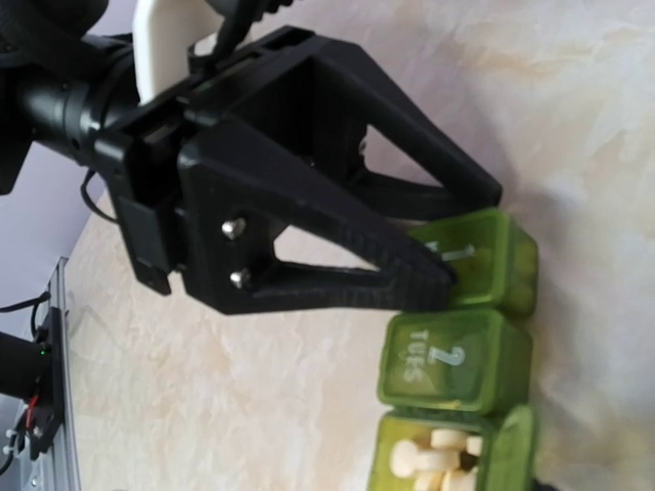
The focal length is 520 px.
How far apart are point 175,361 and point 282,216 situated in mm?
204

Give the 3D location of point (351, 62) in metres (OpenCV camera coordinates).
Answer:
(0.010, -0.064, 0.177)

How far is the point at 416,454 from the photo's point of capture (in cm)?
13.6

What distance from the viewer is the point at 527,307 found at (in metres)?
0.141

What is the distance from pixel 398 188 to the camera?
0.635 ft

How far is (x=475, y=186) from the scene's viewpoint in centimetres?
16.9

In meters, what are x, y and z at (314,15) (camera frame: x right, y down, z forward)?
(-0.005, -0.165, 0.356)

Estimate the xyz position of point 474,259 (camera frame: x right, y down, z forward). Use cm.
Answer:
(4.3, 0.4, 14.3)

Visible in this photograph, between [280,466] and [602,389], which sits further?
[280,466]

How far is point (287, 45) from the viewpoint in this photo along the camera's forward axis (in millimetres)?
193

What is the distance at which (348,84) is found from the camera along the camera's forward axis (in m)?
0.175

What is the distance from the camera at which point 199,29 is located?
0.153m

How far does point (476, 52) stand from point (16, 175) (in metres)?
0.212

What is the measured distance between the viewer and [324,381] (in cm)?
20.6

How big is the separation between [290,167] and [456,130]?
9.5 cm

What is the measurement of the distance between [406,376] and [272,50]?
119 mm

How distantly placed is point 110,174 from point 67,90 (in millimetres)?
67

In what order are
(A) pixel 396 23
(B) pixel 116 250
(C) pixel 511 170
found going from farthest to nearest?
(B) pixel 116 250
(A) pixel 396 23
(C) pixel 511 170

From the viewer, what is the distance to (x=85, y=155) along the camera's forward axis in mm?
194

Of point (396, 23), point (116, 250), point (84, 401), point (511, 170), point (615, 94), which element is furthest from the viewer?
point (116, 250)

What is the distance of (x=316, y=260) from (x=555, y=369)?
0.128m

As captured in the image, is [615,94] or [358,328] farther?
[358,328]

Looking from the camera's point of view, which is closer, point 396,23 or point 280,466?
point 280,466
